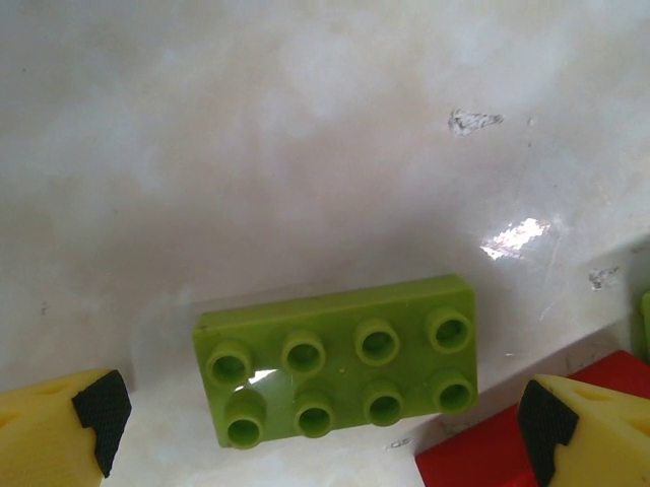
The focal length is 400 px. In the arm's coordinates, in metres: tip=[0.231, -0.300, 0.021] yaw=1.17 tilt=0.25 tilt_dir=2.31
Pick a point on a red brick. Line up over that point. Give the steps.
Red brick: at (467, 457)
Going straight down, the gripper lands at: (321, 392)
Error right in the image ≈ 0.037 m
Error up in the image ≈ -0.020 m
Image right, in the arm's axes = (cos(yaw), sin(yaw)) = (cos(1.17), sin(1.17)) = (0.390, 0.921)
Image up, in the arm's axes = (-sin(yaw), cos(yaw)) = (-0.921, 0.390)
Move = error right × image right + error up × image up = 0.037 × (0.390, 0.921) + (-0.020) × (-0.921, 0.390) = (0.033, 0.026) m
New position = tip + move = (0.231, -0.300) + (0.033, 0.026) = (0.264, -0.274) m
Length of the move = √(0.033² + 0.026²) = 0.042 m
Lined up to begin with (within 0.02 m)? 0.042 ≥ 0.02, so no
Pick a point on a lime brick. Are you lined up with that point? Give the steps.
Lime brick: at (340, 360)
Going straight down, the gripper lands at: (321, 392)
Error right in the image ≈ 0.004 m
Error up in the image ≈ 0.008 m
Image right, in the arm's axes = (cos(yaw), sin(yaw)) = (cos(1.17), sin(1.17)) = (0.390, 0.921)
Image up, in the arm's axes = (-sin(yaw), cos(yaw)) = (-0.921, 0.390)
Move = error right × image right + error up × image up = 0.004 × (0.390, 0.921) + 0.008 × (-0.921, 0.390) = (-0.006, 0.007) m
New position = tip + move = (0.231, -0.300) + (-0.006, 0.007) = (0.225, -0.293) m
Length of the move = √((-0.006)² + 0.007²) = 0.009 m
Lined up (within 0.02 m)? 0.009 < 0.02, so yes
